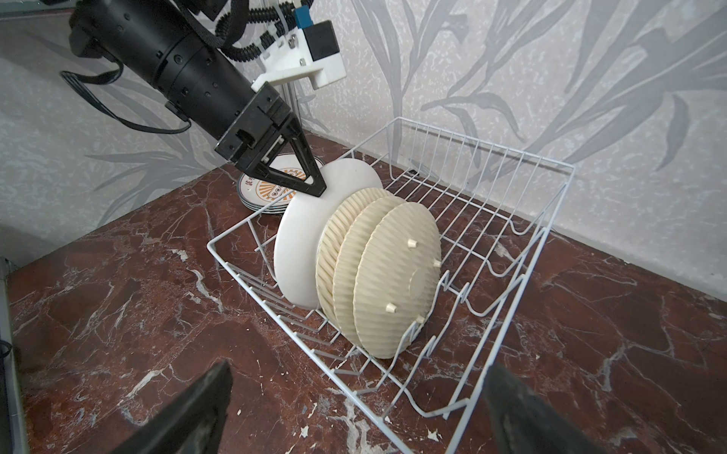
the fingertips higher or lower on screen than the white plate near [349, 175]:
Lower.
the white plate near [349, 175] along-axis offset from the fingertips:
24.3 centimeters.
